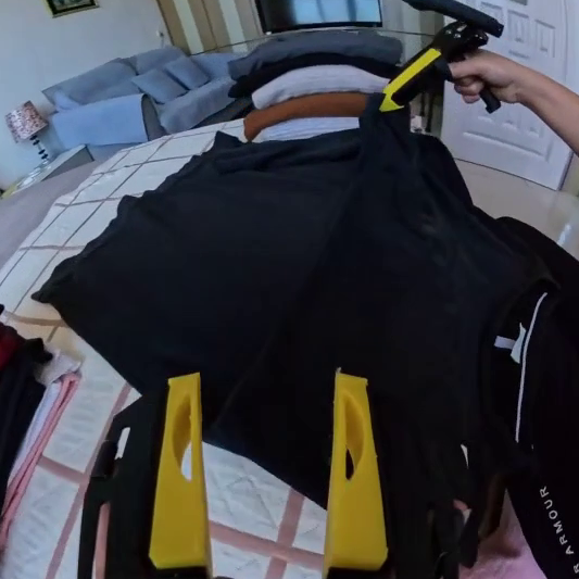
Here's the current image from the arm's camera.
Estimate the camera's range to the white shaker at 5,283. I don't see a white shaker.
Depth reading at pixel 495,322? The camera is 379 mm from pixel 495,322.
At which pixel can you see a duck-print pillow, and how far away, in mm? I don't see a duck-print pillow.
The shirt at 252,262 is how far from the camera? Somewhere near 406 mm.
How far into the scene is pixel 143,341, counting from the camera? Pixel 143,341 sits about 336 mm away.
